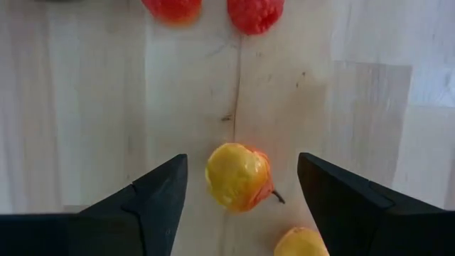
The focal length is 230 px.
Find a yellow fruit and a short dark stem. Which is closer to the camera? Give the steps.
Yellow fruit: pixel (237, 169), depth ≈ 9.9 cm
Short dark stem: pixel (275, 193), depth ≈ 12.5 cm
Depths: 9.9 < 12.5
Answer: yellow fruit
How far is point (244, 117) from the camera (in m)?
0.117
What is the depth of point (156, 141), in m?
0.118
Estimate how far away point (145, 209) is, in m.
0.063
